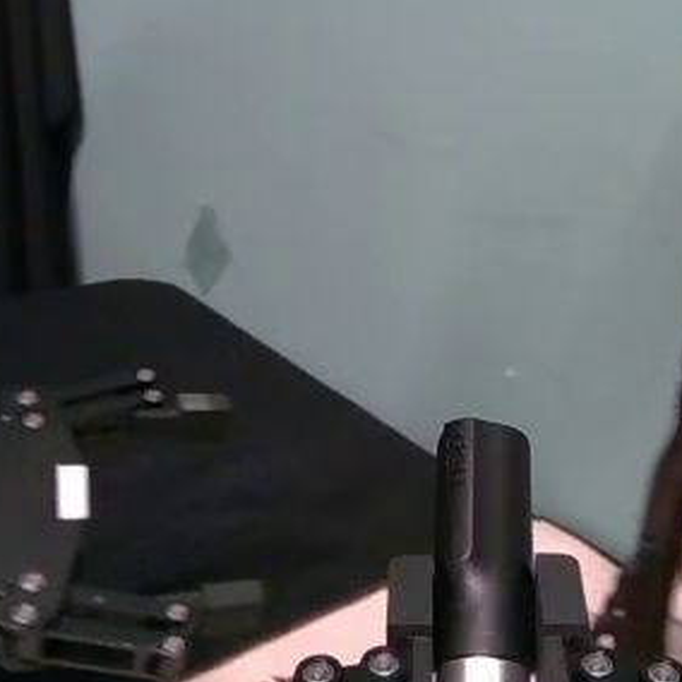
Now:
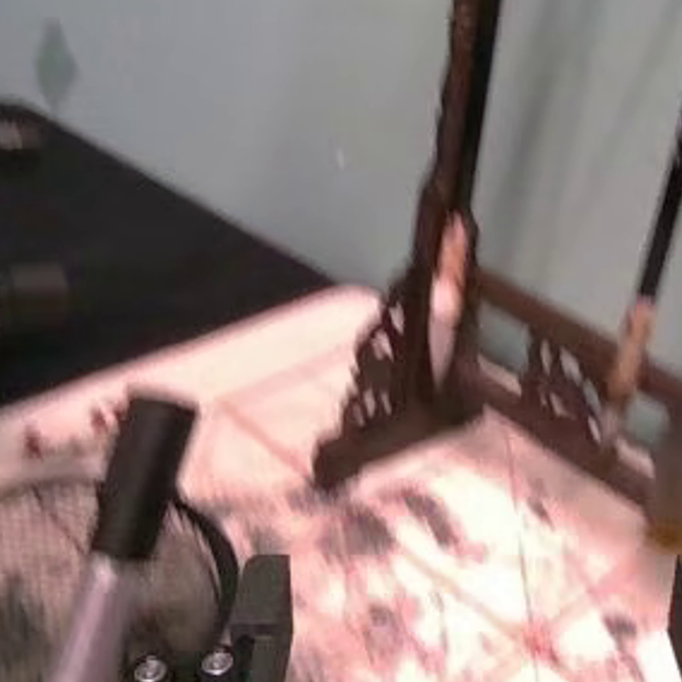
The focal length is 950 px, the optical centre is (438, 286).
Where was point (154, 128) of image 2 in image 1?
[307, 316]
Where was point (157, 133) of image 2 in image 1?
[310, 321]
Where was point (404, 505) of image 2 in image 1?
out of view
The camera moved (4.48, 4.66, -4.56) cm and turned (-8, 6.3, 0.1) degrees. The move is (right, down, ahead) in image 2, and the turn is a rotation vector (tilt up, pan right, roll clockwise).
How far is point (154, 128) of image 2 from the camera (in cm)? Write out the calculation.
In image 1: (307, 316)
Lens distortion: small
Corrected for the turn = (307, 316) rotated by (8, -6.3, -0.1) degrees = (197, 182)
Parallax in y = 182 - 128 = 54 px
Pixels from centre = 182 - 286 = -104 px
Depth = (focal length * move down - pixels from centre * move ahead) / parallax = (950 * 4.66 - (-104) * (-4.56)) / 54 = (4427 - 474.24) / 54 = 3952.76 / 54 = 73.2 cm
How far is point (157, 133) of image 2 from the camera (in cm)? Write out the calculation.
In image 1: (310, 321)
Lens distortion: small
Corrected for the turn = (310, 321) rotated by (8, -6.3, -0.1) degrees = (201, 188)
Parallax in y = 188 - 133 = 55 px
Pixels from centre = 188 - 286 = -98 px
Depth = (focal length * move down - pixels from centre * move ahead) / parallax = (950 * 4.66 - (-98) * (-4.56)) / 55 = (4427 - 446.88) / 55 = 3980.12 / 55 = 72.4 cm
